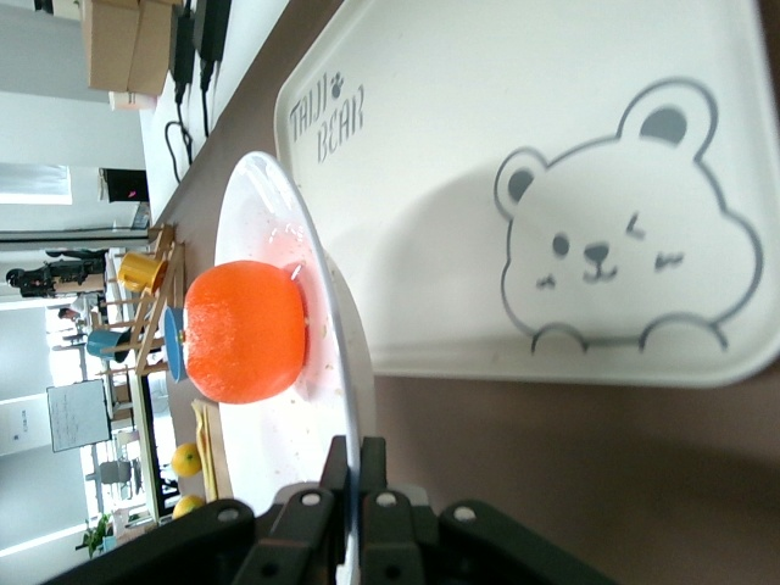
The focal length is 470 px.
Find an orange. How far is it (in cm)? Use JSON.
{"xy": [245, 335], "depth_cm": 22.0}
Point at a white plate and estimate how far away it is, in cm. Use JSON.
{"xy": [277, 438], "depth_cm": 28.4}
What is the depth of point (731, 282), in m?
0.162
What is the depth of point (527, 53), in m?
0.225
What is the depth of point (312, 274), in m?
0.231
